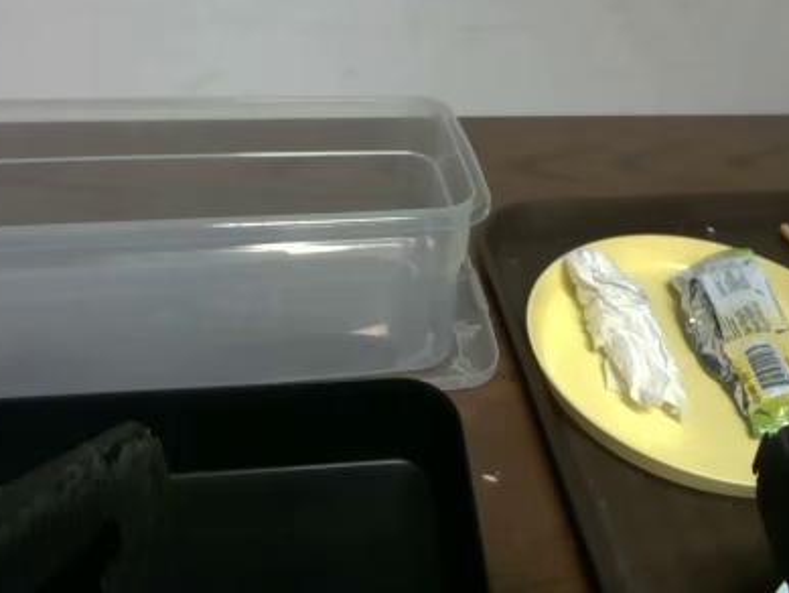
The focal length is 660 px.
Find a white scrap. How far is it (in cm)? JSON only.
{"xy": [639, 366], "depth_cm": 31.9}
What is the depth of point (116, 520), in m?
0.077
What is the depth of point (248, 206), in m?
0.385
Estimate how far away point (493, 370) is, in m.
0.330
